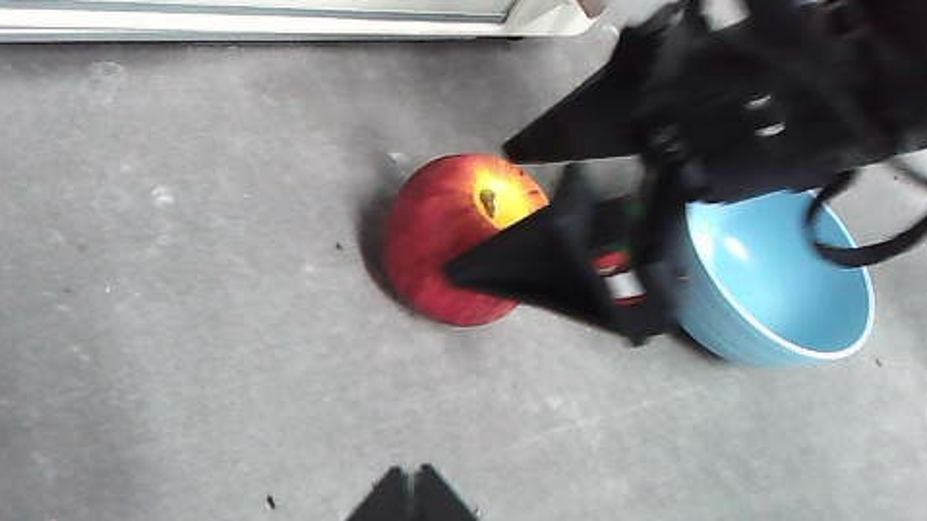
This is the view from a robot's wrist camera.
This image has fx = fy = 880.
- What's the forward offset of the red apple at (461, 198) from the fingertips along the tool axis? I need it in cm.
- about 24.9 cm
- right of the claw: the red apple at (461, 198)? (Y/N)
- Y
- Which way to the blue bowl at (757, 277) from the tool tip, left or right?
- right
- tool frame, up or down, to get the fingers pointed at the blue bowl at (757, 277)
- down
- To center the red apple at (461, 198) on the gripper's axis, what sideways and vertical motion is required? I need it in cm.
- 1.9 cm to the right and 2.6 cm down
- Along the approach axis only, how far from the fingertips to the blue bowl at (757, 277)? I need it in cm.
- about 37.3 cm
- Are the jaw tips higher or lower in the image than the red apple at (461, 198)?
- lower
